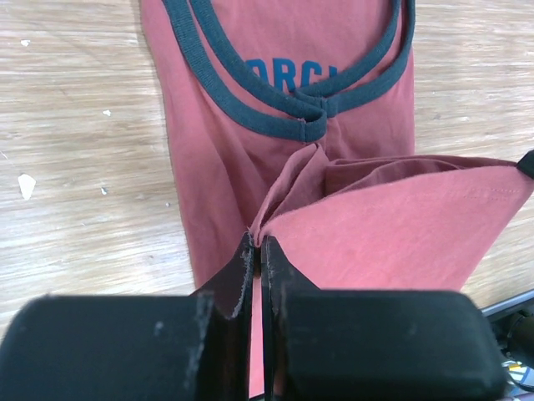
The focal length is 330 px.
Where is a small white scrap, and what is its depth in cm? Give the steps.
Pixel: (27, 183)
Endpoints: (25, 174), (30, 196)
Size in the image = sqrt((30 - 25)**2 + (196 - 174)**2) = 23 px
Actual size ~ 1.5 cm
Depth = focal length * actual size / size in the image = 330 * 1.5 / 23 = 21.5 cm
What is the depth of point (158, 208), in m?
0.249
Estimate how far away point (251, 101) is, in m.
0.256
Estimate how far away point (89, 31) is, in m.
0.214
